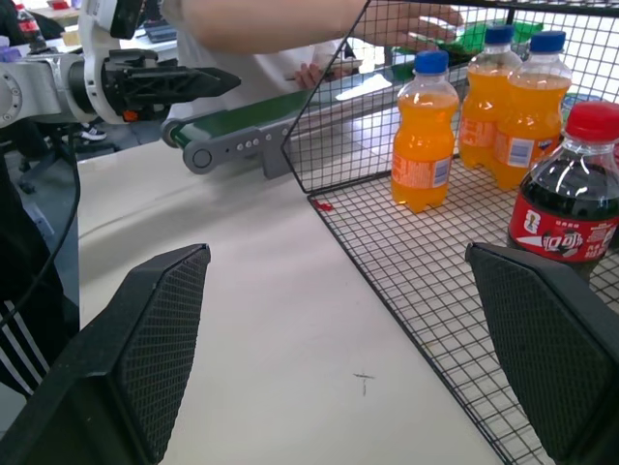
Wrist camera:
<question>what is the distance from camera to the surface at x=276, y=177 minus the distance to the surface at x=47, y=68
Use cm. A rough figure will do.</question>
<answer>about 18 cm</answer>
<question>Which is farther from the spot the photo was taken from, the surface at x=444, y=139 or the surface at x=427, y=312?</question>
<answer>the surface at x=444, y=139</answer>
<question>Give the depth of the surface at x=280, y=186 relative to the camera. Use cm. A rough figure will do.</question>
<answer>about 48 cm</answer>
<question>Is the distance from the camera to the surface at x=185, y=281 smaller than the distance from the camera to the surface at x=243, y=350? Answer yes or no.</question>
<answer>yes</answer>
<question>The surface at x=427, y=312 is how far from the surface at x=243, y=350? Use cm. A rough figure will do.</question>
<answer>about 15 cm</answer>
